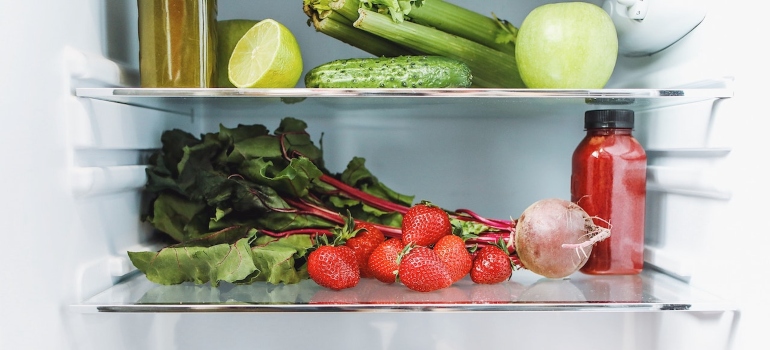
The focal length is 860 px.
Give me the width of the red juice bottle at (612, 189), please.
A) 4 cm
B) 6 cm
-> B
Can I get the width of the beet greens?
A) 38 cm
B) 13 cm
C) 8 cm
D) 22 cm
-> B
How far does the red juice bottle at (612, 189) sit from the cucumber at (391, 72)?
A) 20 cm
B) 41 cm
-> A
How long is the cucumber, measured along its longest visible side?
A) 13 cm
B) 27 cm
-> A
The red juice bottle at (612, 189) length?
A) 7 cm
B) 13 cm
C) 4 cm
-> B
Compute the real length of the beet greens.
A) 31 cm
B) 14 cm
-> A
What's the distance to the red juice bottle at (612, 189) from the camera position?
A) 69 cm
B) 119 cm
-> A
